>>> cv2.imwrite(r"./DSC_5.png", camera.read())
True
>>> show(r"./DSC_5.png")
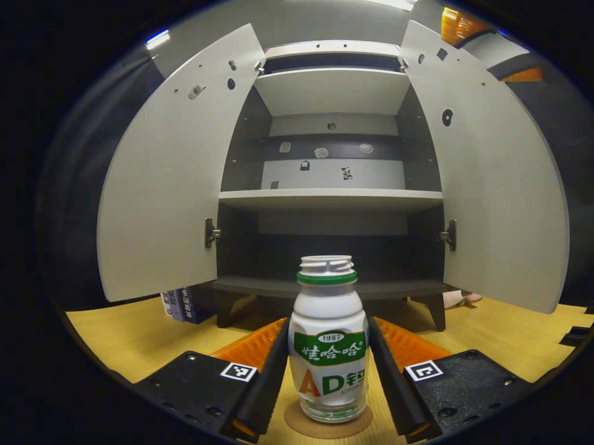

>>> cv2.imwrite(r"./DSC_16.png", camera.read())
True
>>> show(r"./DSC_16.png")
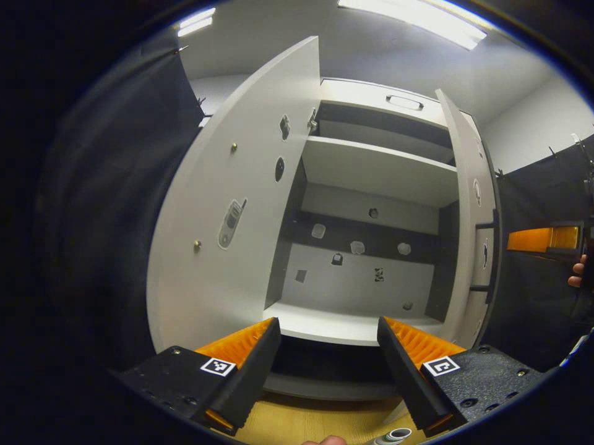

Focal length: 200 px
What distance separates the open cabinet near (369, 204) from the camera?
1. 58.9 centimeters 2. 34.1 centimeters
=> 1. 58.9 centimeters
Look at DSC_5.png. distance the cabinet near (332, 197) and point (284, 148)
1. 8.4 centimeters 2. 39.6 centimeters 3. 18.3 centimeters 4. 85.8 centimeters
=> 2. 39.6 centimeters
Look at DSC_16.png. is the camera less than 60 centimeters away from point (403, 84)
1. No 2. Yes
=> 1. No
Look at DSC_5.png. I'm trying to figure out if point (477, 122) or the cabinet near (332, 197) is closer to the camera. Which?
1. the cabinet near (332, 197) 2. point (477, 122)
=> 2. point (477, 122)
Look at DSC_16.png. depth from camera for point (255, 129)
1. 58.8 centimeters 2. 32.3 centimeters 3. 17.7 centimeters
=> 3. 17.7 centimeters
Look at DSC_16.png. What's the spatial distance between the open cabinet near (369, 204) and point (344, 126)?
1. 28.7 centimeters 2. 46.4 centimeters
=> 1. 28.7 centimeters
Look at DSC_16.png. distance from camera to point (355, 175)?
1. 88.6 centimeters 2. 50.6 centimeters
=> 2. 50.6 centimeters
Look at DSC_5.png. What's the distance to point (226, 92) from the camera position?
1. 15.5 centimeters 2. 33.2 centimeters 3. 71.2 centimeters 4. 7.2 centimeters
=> 2. 33.2 centimeters
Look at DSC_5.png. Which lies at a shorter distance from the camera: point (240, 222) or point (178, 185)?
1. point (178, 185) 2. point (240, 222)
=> 1. point (178, 185)
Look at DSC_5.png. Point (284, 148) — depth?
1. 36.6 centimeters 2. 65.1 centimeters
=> 2. 65.1 centimeters
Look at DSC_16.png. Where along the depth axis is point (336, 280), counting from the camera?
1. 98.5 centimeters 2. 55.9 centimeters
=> 2. 55.9 centimeters
